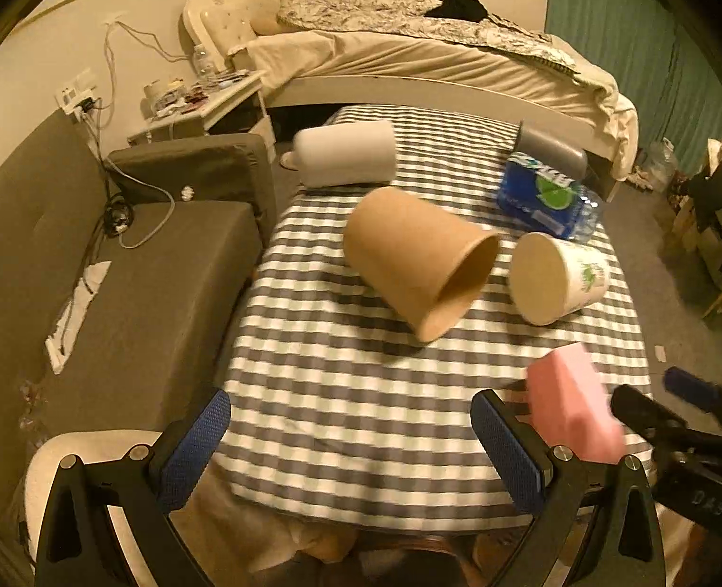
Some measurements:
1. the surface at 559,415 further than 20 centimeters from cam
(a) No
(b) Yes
a
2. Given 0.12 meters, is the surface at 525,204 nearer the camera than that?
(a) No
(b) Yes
a
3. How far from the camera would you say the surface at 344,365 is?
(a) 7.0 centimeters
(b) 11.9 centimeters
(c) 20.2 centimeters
c
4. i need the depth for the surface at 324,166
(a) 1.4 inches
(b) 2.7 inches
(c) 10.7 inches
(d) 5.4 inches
c
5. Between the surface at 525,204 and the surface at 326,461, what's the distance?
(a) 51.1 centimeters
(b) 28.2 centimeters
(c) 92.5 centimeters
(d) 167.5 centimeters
b
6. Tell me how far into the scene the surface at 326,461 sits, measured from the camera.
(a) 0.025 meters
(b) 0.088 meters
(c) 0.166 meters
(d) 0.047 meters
c
